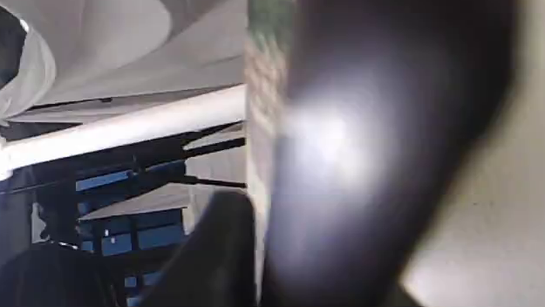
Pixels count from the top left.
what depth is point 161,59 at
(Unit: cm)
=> About 260 centimetres
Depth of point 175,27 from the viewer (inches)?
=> About 95 inches
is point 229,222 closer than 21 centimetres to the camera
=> Yep
